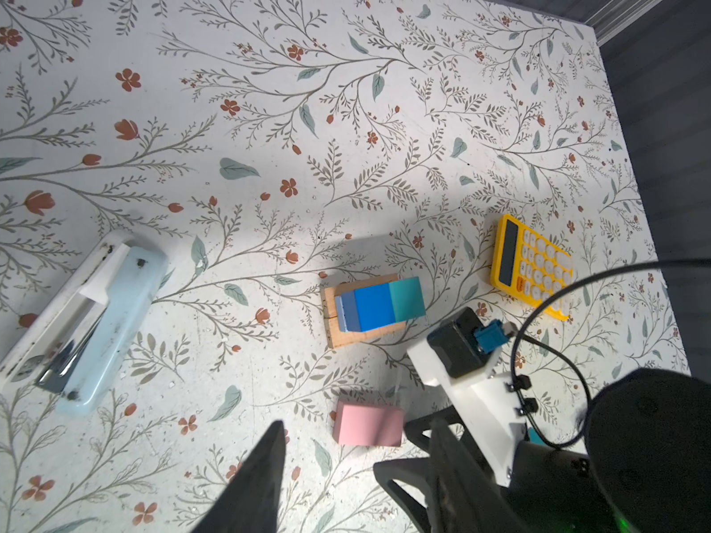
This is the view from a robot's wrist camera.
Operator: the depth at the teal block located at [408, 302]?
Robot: Its depth is about 9.3 in.
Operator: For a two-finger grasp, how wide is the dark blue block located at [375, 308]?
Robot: Around 1.1 in across.
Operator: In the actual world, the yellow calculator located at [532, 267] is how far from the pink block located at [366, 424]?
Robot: My estimate is 10.4 in.
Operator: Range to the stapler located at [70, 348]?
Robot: Around 7.1 in.
